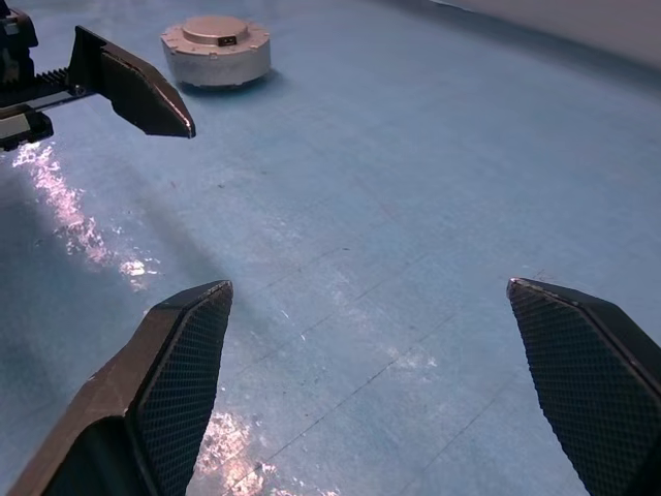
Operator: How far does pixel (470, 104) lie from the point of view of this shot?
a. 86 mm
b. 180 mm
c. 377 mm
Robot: c.
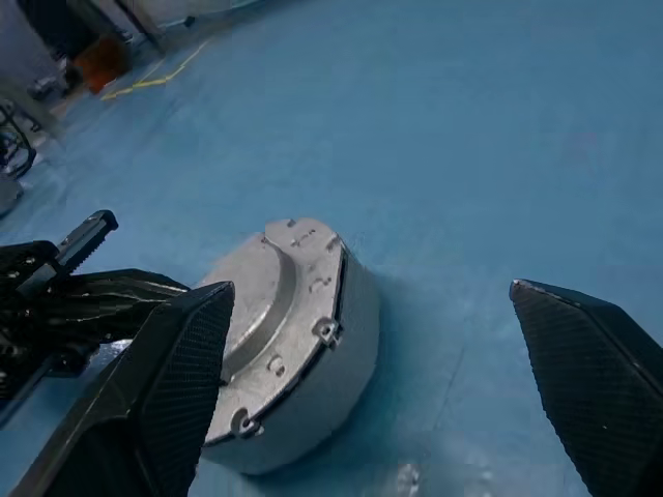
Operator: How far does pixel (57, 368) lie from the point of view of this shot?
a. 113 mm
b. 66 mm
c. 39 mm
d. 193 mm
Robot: d.
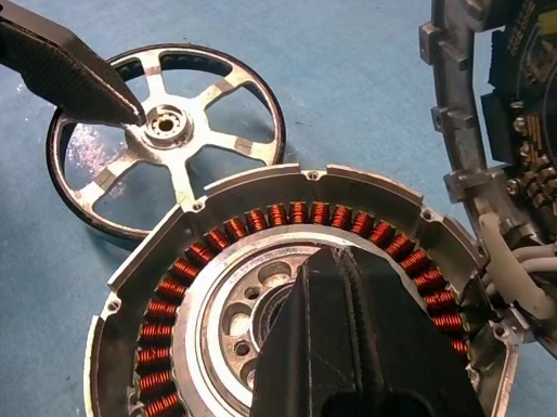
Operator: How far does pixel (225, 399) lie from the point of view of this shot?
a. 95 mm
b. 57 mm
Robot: a.
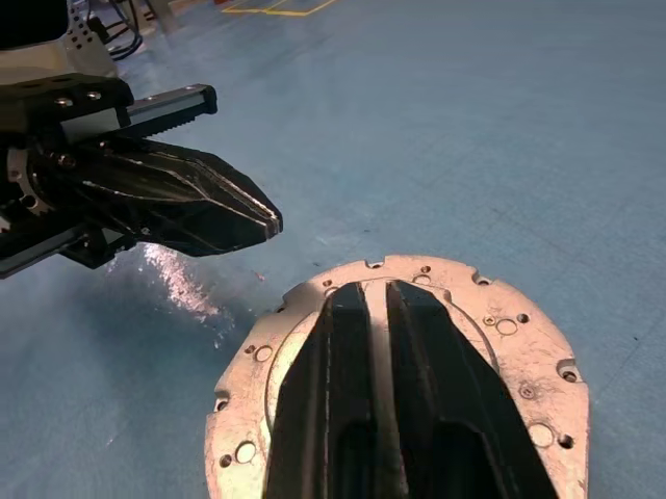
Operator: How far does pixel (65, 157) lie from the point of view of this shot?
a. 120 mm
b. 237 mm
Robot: a.
